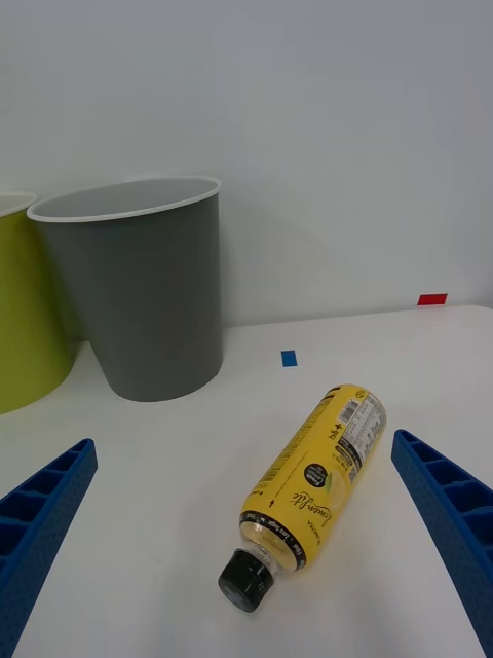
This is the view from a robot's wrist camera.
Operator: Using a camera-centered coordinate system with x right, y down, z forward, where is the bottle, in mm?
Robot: [34, 124, 276]
